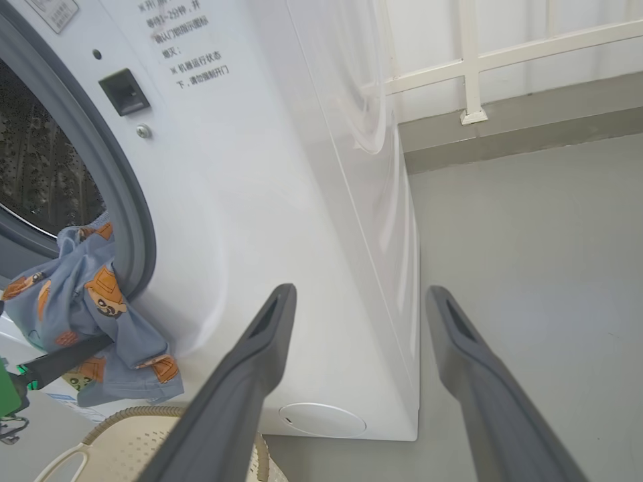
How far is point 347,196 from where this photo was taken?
21.7cm

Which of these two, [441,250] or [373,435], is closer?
[373,435]

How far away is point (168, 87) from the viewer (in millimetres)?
154

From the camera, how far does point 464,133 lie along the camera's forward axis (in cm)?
76.1

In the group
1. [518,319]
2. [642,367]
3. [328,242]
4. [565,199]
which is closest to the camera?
[328,242]

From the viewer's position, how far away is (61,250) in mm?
322

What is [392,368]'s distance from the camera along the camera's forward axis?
0.929ft

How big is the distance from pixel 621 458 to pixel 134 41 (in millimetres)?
520

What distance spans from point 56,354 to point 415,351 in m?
0.36

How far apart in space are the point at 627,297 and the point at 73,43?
2.071 ft

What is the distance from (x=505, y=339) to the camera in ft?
1.44

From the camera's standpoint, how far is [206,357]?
319 millimetres

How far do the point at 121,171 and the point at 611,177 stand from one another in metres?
0.80

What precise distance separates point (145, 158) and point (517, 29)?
31.92 inches

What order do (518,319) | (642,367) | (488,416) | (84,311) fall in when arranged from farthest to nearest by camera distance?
(518,319) > (642,367) > (84,311) > (488,416)

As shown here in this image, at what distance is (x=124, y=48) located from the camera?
165mm

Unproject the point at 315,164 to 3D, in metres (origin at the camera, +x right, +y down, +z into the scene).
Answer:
(-0.003, -0.040, 0.172)

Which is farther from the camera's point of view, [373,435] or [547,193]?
[547,193]

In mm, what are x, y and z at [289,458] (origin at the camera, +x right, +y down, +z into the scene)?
(-42, 290, 436)

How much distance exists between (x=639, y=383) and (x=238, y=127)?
1.629ft

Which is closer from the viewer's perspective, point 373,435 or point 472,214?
point 373,435

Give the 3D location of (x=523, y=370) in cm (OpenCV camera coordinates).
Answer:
(26.4, 17.0, 40.1)

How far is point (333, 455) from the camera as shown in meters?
0.42
